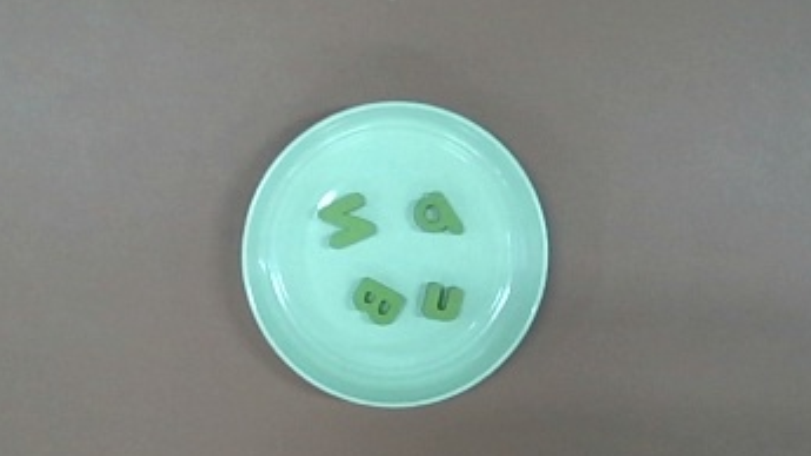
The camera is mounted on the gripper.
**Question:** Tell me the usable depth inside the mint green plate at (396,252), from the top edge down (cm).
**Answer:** 2 centimeters.

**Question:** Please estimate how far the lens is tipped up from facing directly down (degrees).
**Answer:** 6 deg.

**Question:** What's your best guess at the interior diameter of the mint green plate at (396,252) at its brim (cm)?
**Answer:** 19 centimeters.

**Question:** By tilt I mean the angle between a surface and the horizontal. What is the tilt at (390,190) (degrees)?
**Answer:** 1 deg.

